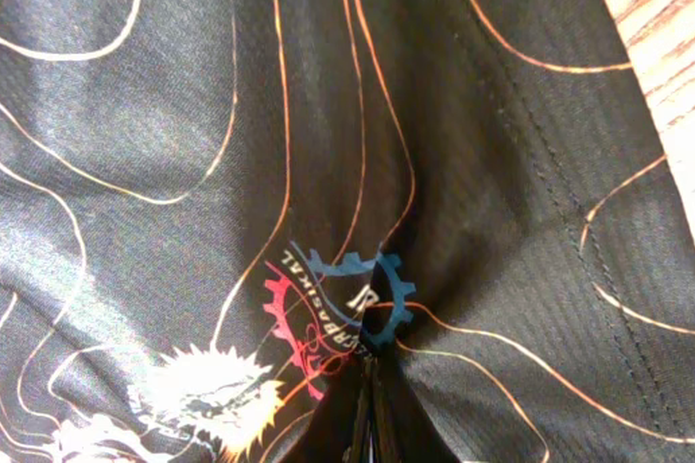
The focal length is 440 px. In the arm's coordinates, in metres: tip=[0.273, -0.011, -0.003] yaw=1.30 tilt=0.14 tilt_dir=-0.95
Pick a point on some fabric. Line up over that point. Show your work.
Fabric: at (279, 166)
Spot straight below the gripper: (371, 353)
Error right in the picture ≈ -0.018 m
Error up in the picture ≈ 0.045 m
Picture right, in the arm's axes = (cos(yaw), sin(yaw)) = (cos(1.30), sin(1.30)) = (0.267, 0.964)
Picture up, in the arm's axes = (-sin(yaw), cos(yaw)) = (-0.964, 0.267)
Move = error right * picture right + error up * picture up = -0.018 * (0.267, 0.964) + 0.045 * (-0.964, 0.267) = (-0.048, -0.005) m
Goal = tip + move = (0.273, -0.011) + (-0.048, -0.005) = (0.225, -0.016) m
Distance to move = sqrt((-0.048)^2 + (-0.005)^2) = 0.048 m
Lined up before the move (within 0.02 m)? 0.048 >= 0.02, so no
